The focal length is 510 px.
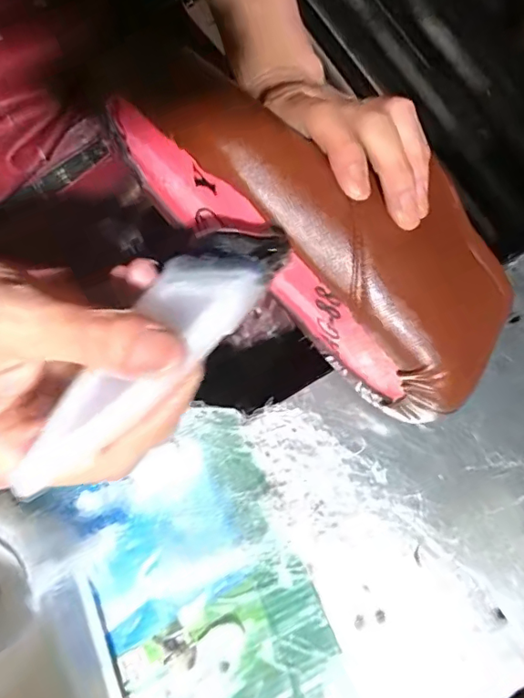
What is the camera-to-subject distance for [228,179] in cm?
23.6

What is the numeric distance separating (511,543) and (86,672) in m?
0.25

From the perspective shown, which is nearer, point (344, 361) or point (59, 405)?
point (59, 405)

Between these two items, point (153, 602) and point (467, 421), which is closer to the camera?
point (153, 602)

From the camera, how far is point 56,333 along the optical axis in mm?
181

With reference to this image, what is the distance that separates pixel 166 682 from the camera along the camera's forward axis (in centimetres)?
28.0

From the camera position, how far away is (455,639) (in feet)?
0.96

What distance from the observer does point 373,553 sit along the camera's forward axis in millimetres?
304

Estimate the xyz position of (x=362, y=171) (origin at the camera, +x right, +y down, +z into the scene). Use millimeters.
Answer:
(48, -84, 241)

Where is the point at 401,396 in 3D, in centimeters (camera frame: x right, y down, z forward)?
(7.7, 2.6, 27.9)

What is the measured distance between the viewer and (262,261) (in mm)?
211

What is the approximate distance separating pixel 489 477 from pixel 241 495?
15.6 cm

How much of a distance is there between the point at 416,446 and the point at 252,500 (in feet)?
0.36

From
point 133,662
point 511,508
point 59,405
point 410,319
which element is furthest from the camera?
point 511,508

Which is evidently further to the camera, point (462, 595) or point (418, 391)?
point (462, 595)

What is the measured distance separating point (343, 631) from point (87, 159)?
0.36 m

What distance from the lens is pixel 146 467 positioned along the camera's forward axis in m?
0.30

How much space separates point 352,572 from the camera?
30.0 cm

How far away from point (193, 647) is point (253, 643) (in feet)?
0.11

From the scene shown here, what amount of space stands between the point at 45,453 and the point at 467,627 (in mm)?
258

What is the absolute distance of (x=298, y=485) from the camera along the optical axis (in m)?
0.31

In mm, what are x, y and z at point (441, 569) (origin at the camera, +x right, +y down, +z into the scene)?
(107, 131, 303)

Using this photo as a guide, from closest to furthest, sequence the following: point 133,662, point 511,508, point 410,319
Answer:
1. point 410,319
2. point 133,662
3. point 511,508
